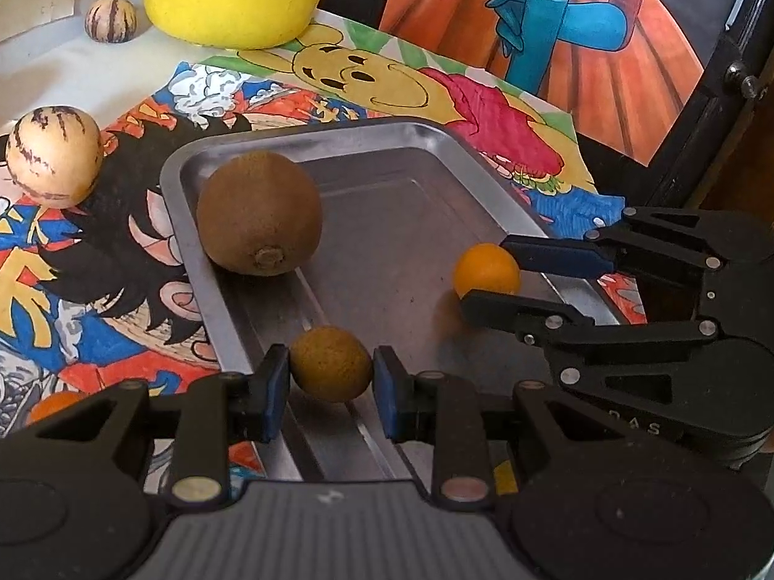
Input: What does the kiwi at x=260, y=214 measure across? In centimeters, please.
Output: 5.5
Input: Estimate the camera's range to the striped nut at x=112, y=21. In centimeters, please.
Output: 34.9
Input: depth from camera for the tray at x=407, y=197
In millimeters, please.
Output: 273
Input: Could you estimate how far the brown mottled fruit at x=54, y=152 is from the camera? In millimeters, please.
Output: 179
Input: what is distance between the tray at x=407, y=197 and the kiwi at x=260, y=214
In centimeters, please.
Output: 11.6
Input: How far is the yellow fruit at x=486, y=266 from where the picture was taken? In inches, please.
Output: 8.0
